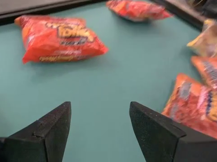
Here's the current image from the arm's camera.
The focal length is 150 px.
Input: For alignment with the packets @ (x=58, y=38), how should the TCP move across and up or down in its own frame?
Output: Left by 5.9cm; up by 4.1cm.
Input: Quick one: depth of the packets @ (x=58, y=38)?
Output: Roughly 24.6cm.
